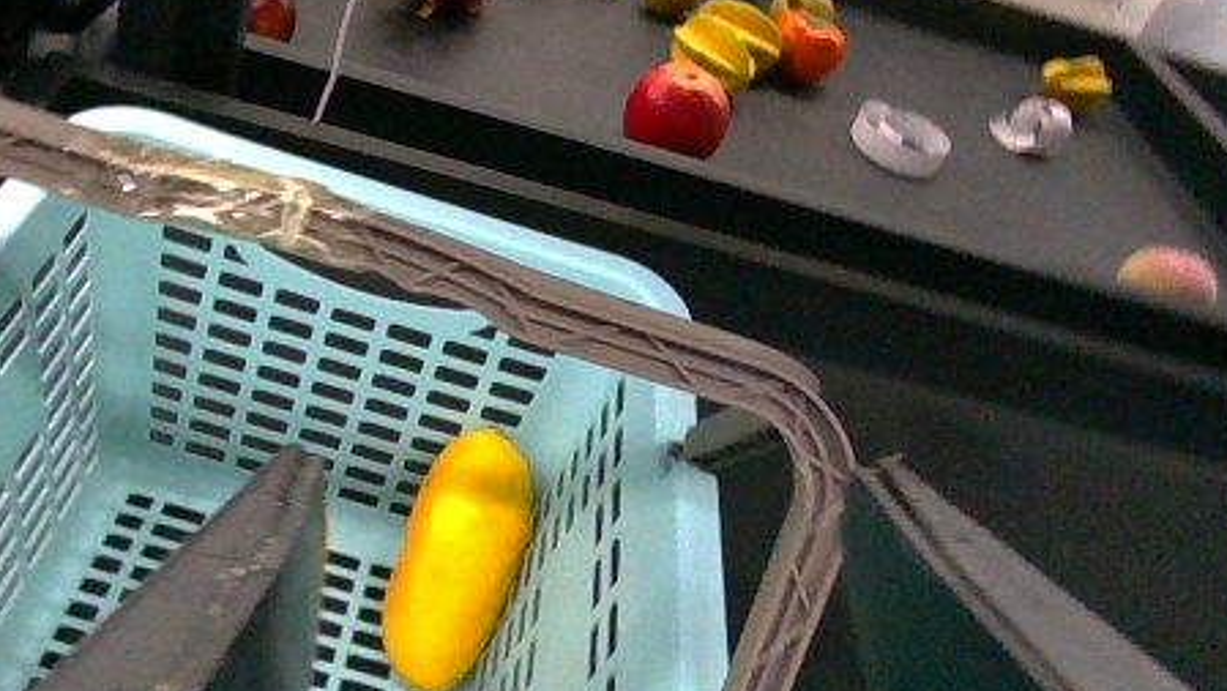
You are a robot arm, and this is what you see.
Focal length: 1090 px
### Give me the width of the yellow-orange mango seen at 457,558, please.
55 mm

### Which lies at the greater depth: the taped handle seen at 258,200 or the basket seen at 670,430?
The basket

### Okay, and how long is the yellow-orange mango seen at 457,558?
125 mm

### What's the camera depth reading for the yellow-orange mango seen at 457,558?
490 mm

